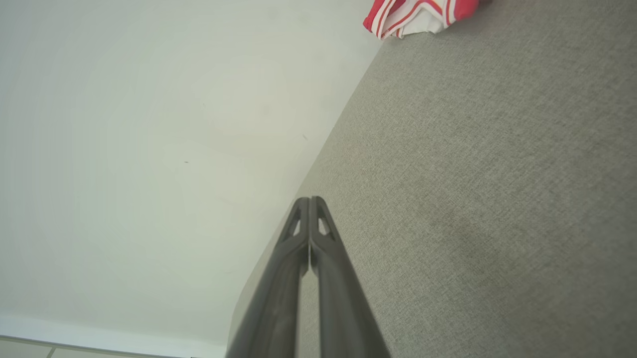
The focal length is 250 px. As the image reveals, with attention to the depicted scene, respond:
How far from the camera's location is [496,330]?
12.8cm

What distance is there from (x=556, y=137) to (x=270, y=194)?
61.6cm

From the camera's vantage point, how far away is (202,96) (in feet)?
1.762

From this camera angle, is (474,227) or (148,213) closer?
(474,227)

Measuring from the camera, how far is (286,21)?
0.481 metres

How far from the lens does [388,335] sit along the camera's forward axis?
18.4cm

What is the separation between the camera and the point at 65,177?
57.9 centimetres

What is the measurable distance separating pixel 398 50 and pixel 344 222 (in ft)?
0.824

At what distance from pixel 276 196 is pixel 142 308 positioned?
0.720 m

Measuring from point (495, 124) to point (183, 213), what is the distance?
29.00 inches

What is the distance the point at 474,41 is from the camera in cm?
20.6

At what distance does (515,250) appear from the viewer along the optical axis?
131 millimetres

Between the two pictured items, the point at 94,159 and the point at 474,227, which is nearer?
the point at 474,227

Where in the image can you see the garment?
(420, 15)

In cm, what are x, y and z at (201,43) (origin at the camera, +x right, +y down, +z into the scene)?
(-23.7, -31.1, 48.4)

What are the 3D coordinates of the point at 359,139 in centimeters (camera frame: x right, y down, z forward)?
(5.7, -8.0, 34.1)

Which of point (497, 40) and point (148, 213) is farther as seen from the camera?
point (148, 213)

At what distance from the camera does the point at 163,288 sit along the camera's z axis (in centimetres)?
84.2
